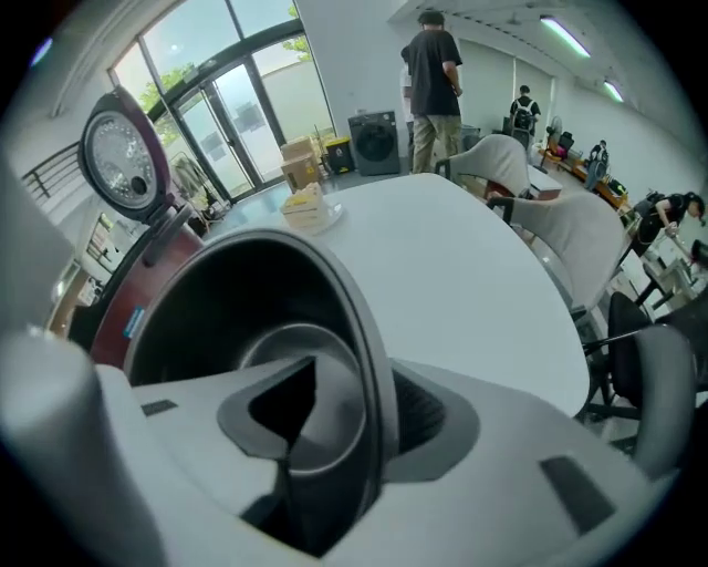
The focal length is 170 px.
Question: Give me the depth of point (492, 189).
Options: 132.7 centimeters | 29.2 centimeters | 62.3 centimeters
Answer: 132.7 centimeters

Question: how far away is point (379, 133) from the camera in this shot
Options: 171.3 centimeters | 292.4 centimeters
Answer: 171.3 centimeters

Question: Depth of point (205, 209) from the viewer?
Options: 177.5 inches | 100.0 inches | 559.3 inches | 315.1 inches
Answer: 100.0 inches

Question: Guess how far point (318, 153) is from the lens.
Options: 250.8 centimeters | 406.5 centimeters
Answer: 250.8 centimeters

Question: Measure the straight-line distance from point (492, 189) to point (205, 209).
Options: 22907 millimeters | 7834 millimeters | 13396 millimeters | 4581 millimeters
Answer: 4581 millimeters

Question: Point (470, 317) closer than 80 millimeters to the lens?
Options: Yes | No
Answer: No

